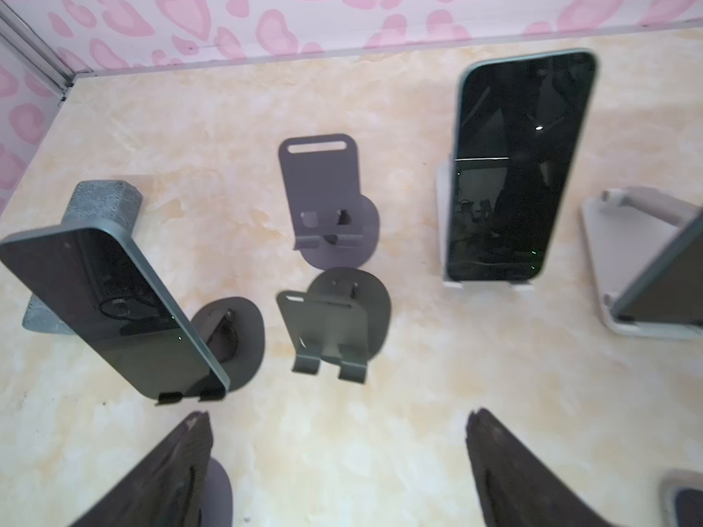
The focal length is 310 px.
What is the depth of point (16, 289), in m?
0.36
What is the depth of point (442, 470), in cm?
22.6
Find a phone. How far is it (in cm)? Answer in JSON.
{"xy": [524, 97], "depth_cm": 17.5}
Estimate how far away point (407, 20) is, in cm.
39.0
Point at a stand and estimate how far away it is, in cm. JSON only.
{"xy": [337, 317], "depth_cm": 19.6}
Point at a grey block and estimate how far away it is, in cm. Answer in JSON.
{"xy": [111, 200], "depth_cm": 34.2}
